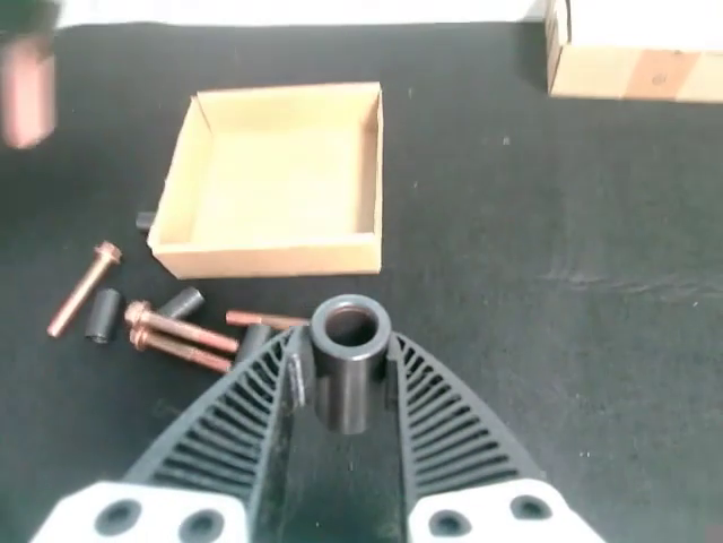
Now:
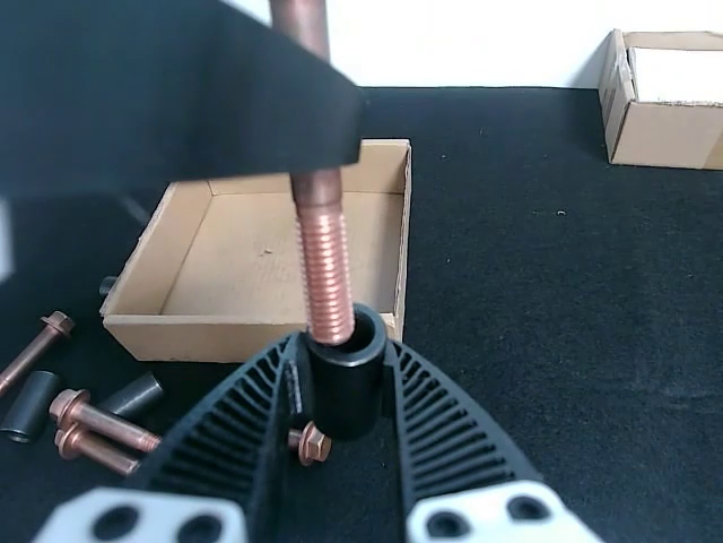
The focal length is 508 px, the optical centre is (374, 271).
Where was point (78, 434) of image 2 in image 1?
[147, 333]
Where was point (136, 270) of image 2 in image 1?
[167, 207]
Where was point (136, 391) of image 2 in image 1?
[184, 300]
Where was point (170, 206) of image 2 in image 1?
[182, 148]
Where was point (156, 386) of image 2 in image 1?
[198, 295]
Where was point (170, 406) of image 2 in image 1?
[209, 309]
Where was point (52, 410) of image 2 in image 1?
[127, 317]
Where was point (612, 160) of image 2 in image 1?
[551, 91]
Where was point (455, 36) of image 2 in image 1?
out of view
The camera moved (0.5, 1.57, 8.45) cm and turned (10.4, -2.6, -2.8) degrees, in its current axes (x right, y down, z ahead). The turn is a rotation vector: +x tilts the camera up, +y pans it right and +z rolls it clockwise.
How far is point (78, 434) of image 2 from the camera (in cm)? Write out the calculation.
In image 1: (147, 333)
Lens distortion: small
With the camera's turn undone = (147, 333) rotated by (-10.4, 2.6, 2.8) degrees = (161, 417)
Shift in x = 161 - 78 = 83 px
Pixels from centre = 161 - 374 = -213 px
Depth = (focal length * move right - pixels from centre * move ahead) / shift = (508 * 0.5 - (-213) * 8.45) / 83 = (254 - (-1799.85)) / 83 = 2053.85 / 83 = 24.7 cm
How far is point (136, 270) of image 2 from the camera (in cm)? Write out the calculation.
In image 1: (167, 207)
Lens distortion: small
With the camera's turn undone = (167, 207) rotated by (-10.4, 2.6, 2.8) degrees = (196, 291)
Shift in x = 196 - 136 = 60 px
Pixels from centre = 196 - 374 = -178 px
Depth = (focal length * move right - pixels from centre * move ahead) / shift = (508 * 0.5 - (-178) * 8.45) / 60 = (254 - (-1504.1)) / 60 = 1758.1 / 60 = 29.3 cm
